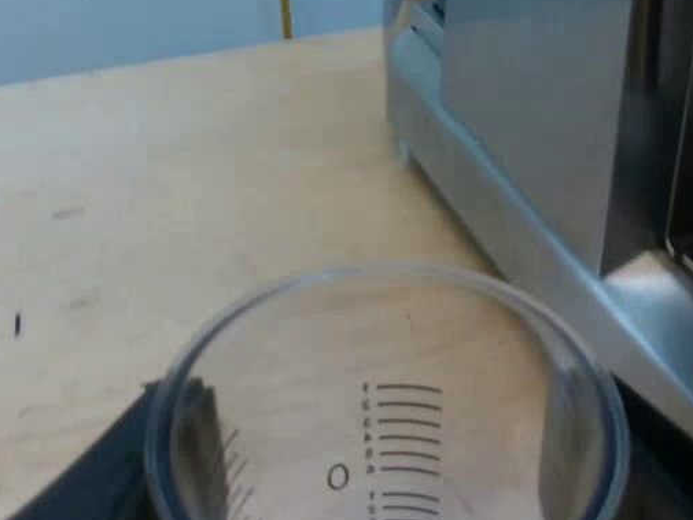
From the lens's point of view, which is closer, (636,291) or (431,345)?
(431,345)

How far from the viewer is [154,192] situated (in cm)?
36.7

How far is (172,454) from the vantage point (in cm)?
9.6

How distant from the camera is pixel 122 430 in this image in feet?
0.332

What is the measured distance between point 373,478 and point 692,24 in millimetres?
131

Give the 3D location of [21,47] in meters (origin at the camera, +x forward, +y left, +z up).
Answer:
(0.921, 0.356, 0.233)

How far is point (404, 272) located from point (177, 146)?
304 millimetres

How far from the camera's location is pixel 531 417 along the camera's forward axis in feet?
0.389

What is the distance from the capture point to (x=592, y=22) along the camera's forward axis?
0.207 m

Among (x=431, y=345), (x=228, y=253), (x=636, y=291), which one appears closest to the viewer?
(x=431, y=345)

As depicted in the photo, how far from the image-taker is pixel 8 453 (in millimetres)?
254

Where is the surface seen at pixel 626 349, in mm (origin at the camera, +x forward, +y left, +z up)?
(215, -72, -23)

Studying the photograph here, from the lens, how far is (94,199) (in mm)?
365

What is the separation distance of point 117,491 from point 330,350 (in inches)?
1.68

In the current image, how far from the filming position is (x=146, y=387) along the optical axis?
0.894 feet

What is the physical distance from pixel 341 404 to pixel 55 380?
17.7 centimetres

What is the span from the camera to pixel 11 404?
270mm

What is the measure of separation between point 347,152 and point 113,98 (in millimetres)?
141

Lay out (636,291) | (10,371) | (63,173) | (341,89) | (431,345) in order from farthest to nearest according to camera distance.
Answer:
(341,89) → (63,173) → (10,371) → (636,291) → (431,345)

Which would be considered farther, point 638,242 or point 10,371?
point 10,371

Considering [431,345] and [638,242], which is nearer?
[431,345]

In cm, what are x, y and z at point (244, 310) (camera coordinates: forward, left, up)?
(11.4, 1.4, -0.7)

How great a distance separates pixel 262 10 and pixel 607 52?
82.6 cm
